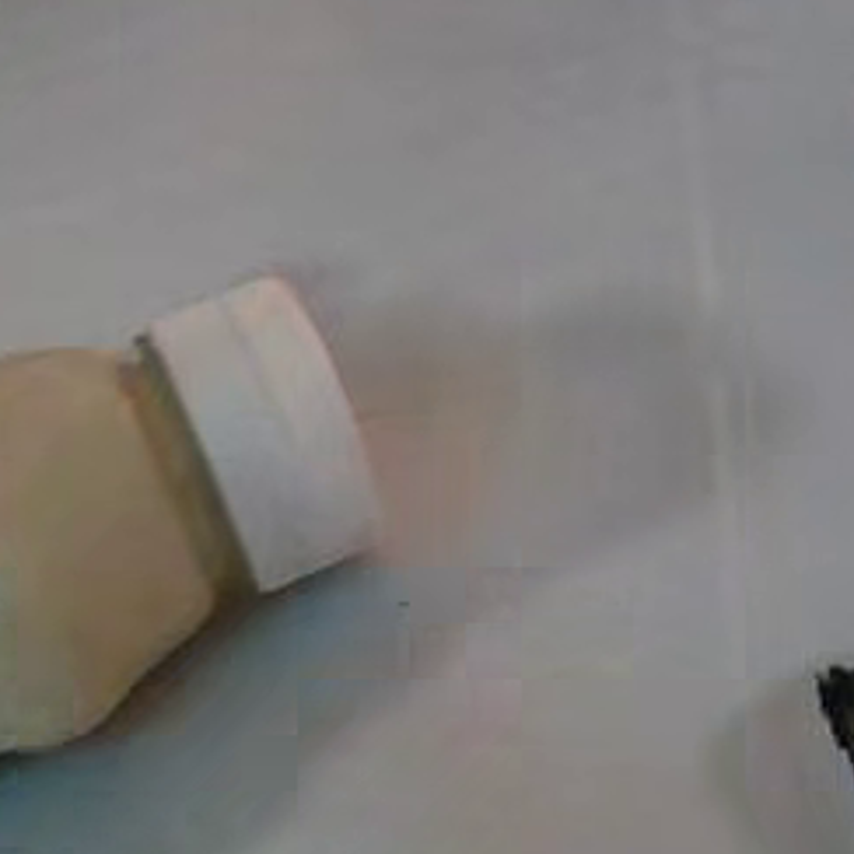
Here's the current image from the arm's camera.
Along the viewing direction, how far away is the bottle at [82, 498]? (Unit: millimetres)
173 mm or so.
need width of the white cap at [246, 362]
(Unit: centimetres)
1.9 cm
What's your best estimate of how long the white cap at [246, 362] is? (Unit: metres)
My estimate is 0.038 m.
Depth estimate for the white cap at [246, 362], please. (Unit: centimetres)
Close to 18.1 cm.
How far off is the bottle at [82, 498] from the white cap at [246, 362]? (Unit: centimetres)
approx 2.8 cm
